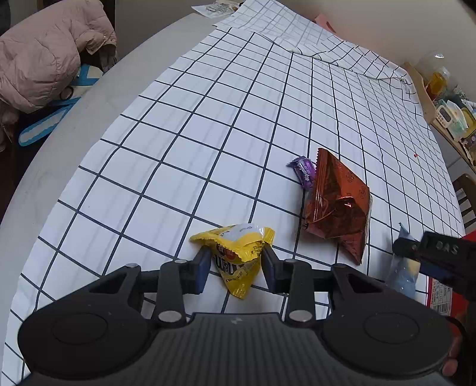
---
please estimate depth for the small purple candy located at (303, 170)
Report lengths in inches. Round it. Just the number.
9
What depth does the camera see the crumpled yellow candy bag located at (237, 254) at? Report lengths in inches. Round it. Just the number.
5
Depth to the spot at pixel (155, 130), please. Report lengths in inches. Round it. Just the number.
8
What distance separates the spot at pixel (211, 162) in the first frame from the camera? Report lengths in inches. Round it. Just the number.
8
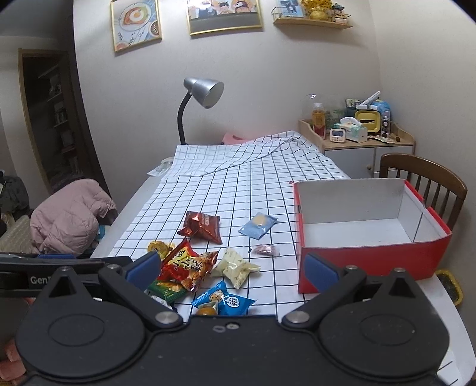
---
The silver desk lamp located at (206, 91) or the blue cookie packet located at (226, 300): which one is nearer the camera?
blue cookie packet
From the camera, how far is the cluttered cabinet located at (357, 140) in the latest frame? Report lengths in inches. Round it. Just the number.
36
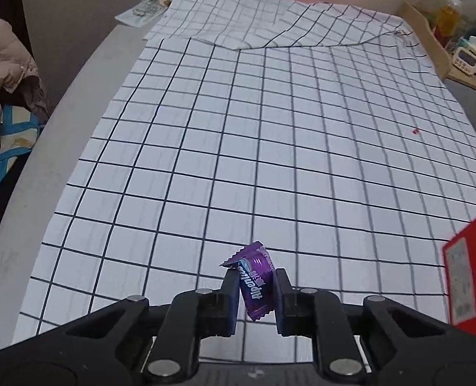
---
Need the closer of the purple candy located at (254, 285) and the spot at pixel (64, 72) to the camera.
purple candy located at (254, 285)
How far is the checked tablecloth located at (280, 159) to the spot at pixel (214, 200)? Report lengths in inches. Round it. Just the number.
4
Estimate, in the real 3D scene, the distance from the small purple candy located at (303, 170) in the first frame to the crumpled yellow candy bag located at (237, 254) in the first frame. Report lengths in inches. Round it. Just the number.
5
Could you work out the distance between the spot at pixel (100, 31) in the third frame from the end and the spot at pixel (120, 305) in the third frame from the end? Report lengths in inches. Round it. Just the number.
35
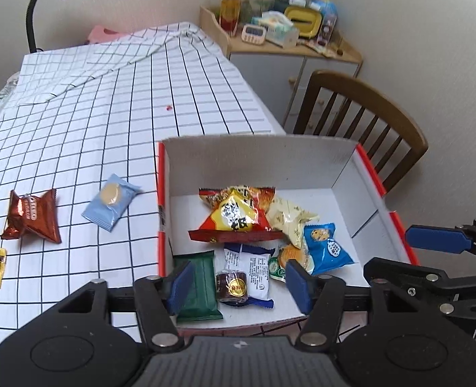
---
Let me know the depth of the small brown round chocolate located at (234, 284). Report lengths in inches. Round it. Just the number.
10
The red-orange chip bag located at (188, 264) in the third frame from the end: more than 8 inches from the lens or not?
Yep.
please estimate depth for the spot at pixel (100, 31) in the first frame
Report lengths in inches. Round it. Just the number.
20
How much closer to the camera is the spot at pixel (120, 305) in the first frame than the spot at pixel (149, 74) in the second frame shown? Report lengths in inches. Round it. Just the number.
38
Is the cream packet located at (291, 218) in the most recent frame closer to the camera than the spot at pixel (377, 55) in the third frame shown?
Yep.
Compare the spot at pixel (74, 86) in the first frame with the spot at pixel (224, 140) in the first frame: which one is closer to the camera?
spot at pixel (224, 140) in the first frame
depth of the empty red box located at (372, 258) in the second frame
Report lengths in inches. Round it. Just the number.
11
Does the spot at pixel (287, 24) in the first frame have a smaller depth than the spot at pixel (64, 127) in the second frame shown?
Yep.
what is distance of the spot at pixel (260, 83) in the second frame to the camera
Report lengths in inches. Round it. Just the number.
43
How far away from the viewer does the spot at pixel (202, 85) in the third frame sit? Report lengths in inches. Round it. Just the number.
18
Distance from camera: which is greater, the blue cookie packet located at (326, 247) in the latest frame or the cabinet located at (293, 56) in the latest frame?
cabinet
